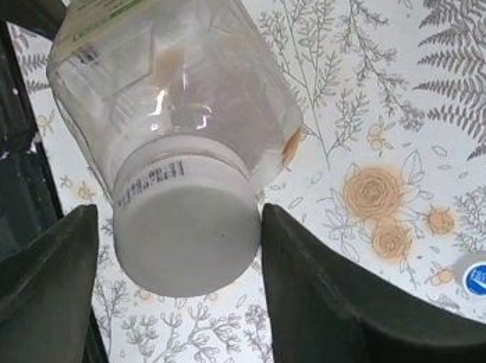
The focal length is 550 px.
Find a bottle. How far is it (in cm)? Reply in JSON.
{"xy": [178, 109], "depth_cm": 17.4}
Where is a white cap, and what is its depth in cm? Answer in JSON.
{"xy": [185, 213], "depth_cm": 14.9}
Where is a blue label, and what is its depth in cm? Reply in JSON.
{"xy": [482, 280], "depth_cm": 40.2}
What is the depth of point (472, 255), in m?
0.41
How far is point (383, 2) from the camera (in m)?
0.38
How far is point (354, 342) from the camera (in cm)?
6.6
